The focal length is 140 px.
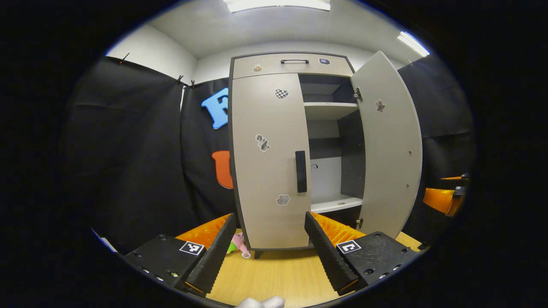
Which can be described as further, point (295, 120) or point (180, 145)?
point (180, 145)

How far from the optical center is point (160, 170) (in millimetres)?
652

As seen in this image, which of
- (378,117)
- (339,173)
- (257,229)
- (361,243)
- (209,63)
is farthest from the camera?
(209,63)

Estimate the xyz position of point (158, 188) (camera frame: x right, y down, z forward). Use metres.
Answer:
(-0.711, 0.229, 0.613)

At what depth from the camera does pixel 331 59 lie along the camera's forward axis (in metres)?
0.42

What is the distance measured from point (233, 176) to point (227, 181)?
1.696 ft

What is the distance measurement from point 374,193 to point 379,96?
0.37 m

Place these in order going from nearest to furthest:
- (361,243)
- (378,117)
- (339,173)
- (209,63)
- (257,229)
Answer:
(361,243)
(378,117)
(257,229)
(339,173)
(209,63)

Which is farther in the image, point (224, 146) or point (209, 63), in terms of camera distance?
point (209, 63)

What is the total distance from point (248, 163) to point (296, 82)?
1.209ft

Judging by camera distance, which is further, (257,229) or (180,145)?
(180,145)

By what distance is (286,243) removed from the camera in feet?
1.49

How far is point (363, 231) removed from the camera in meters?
0.39

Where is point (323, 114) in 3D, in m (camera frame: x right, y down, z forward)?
(0.229, -0.210, 0.557)

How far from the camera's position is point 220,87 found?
0.91 meters

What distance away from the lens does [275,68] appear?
0.42 metres

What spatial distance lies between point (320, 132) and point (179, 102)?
1066 mm

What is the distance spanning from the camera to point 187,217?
0.78 m

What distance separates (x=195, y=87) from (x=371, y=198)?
1.43 meters

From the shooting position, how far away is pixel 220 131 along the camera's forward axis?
0.91 meters

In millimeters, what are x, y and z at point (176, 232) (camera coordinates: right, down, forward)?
(-664, 600, 628)

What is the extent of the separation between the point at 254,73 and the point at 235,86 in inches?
3.66

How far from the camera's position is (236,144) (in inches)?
17.13
